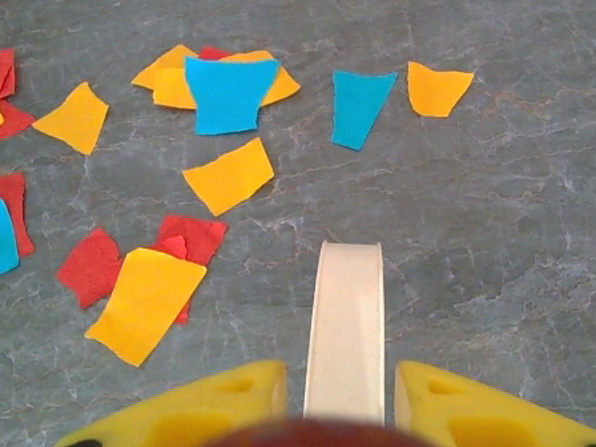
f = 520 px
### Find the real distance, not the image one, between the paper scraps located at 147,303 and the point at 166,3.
26.2 cm

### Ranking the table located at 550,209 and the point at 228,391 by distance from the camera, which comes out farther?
the table located at 550,209

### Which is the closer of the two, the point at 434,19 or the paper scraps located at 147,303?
the paper scraps located at 147,303

